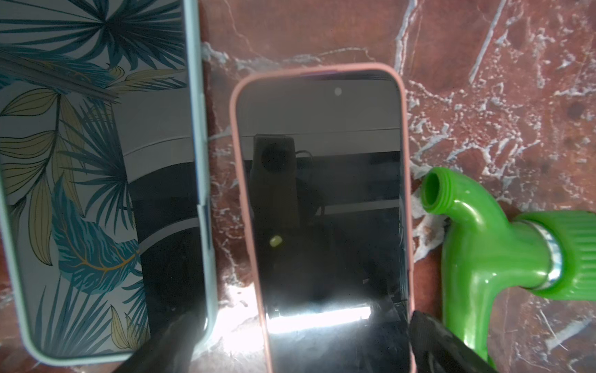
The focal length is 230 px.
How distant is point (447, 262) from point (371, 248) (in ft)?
0.13

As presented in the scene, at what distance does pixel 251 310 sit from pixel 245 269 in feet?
0.07

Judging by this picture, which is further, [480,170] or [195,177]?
[480,170]

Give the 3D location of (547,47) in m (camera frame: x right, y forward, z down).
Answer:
(0.128, 0.117, -0.066)

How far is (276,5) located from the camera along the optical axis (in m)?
0.10

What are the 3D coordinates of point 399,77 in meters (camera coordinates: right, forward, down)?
(0.044, 0.100, -0.044)

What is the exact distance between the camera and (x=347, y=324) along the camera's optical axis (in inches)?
4.31

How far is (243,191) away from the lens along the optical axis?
98 mm

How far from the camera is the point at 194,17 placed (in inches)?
3.58

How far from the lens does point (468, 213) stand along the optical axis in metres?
0.10

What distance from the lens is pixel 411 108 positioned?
0.367ft

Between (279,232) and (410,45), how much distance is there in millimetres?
102

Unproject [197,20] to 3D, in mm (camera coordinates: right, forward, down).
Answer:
(-39, 92, -61)

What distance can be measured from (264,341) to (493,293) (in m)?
0.11

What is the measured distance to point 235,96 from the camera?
96 mm

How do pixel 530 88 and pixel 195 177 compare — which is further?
pixel 530 88

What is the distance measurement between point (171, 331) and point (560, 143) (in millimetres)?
205

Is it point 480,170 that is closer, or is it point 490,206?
point 490,206

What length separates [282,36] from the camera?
10.2 cm

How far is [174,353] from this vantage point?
0.08 m
